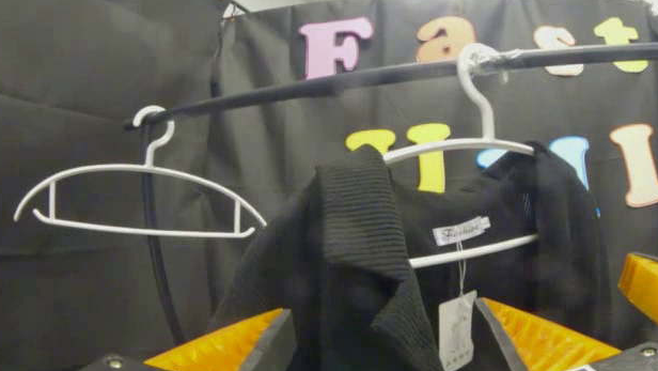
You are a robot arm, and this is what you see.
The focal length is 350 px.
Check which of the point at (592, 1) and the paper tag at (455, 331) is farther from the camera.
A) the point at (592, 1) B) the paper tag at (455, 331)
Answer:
A
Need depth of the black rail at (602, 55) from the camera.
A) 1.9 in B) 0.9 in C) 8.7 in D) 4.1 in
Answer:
C
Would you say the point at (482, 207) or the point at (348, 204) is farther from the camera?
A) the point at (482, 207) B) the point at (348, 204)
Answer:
A
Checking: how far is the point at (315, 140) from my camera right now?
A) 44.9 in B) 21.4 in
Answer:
A
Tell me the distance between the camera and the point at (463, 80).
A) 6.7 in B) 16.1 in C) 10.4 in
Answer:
C
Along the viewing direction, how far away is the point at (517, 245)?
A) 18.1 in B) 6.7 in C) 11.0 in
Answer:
C
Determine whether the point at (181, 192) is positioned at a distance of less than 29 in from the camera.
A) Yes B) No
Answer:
B
